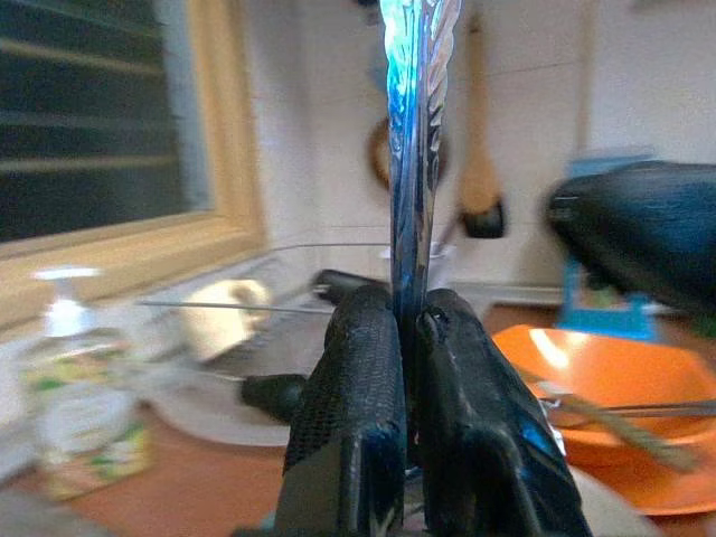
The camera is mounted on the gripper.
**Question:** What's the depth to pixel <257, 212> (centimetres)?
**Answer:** 73.9

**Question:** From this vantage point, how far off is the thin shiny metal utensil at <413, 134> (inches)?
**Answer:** 3.3

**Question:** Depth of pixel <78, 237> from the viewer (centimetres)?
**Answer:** 53.6

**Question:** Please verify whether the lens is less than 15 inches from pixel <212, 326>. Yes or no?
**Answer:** no

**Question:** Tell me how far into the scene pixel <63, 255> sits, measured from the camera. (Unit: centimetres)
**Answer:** 50.1

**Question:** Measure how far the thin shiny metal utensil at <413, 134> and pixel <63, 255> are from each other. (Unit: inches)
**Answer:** 21.2

